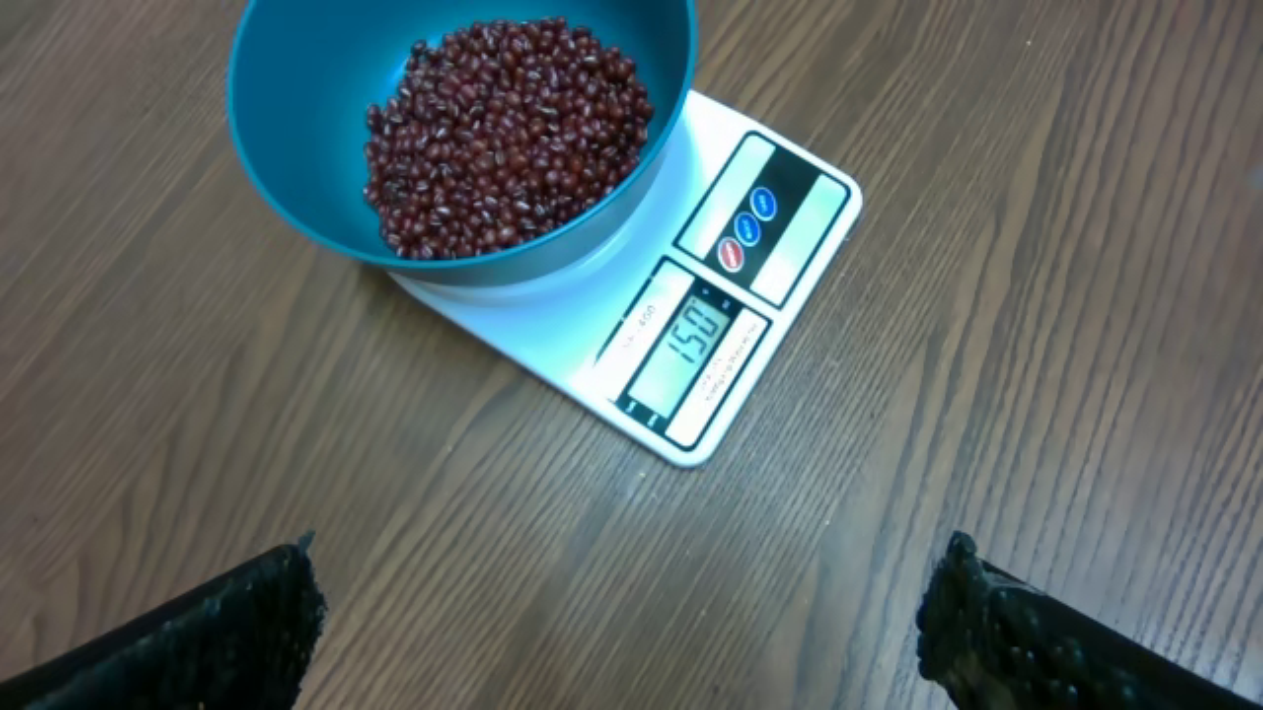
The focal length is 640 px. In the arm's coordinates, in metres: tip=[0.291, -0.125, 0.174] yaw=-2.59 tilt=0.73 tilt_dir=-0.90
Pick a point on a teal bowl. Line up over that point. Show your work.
Teal bowl: pixel (318, 60)
Going straight down, the gripper lands at: (674, 554)
Error right in the picture ~ -0.141 m
Error up in the picture ~ 0.192 m
Picture right, in the arm's axes = (cos(yaw), sin(yaw)) = (cos(-2.59), sin(-2.59)) = (-0.852, -0.524)
Picture up, in the arm's axes = (-sin(yaw), cos(yaw)) = (0.524, -0.852)
Move = error right * picture right + error up * picture up = -0.141 * (-0.852, -0.524) + 0.192 * (0.524, -0.852) = (0.221, -0.090) m
Goal = tip + move = (0.291, -0.125) + (0.221, -0.090) = (0.512, -0.215) m
Length of the move = sqrt(0.221**2 + (-0.090)**2) = 0.239 m
Already lined up (within 0.02 m)? 0.239 >= 0.02, so no
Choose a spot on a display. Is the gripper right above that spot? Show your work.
Display: pixel (677, 357)
Going straight down, the gripper lands at: (674, 554)
Error right in the picture ~ 0.003 m
Error up in the picture ~ 0.081 m
Picture right, in the arm's axes = (cos(yaw), sin(yaw)) = (cos(-2.59), sin(-2.59)) = (-0.852, -0.524)
Picture up, in the arm's axes = (-sin(yaw), cos(yaw)) = (0.524, -0.852)
Move = error right * picture right + error up * picture up = 0.003 * (-0.852, -0.524) + 0.081 * (0.524, -0.852) = (0.040, -0.071) m
Goal = tip + move = (0.291, -0.125) + (0.040, -0.071) = (0.331, -0.196) m
Length of the move = sqrt(0.040**2 + (-0.071)**2) = 0.081 m
Lined up (within 0.02 m)? 0.081 >= 0.02, so no
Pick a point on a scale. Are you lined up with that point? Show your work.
Scale: pixel (646, 328)
Going straight down, the gripper lands at: (674, 554)
Error right in the picture ~ -0.011 m
Error up in the picture ~ 0.093 m
Picture right, in the arm's axes = (cos(yaw), sin(yaw)) = (cos(-2.59), sin(-2.59)) = (-0.852, -0.524)
Picture up, in the arm's axes = (-sin(yaw), cos(yaw)) = (0.524, -0.852)
Move = error right * picture right + error up * picture up = -0.011 * (-0.852, -0.524) + 0.093 * (0.524, -0.852) = (0.058, -0.073) m
Goal = tip + move = (0.291, -0.125) + (0.058, -0.073) = (0.349, -0.198) m
Length of the move = sqrt(0.058**2 + (-0.073)**2) = 0.093 m
Lined up (within 0.02 m)? 0.093 >= 0.02, so no
